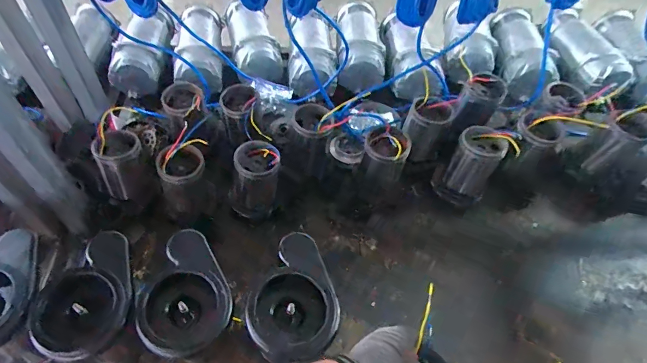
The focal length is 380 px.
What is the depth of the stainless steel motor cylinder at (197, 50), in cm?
105.6
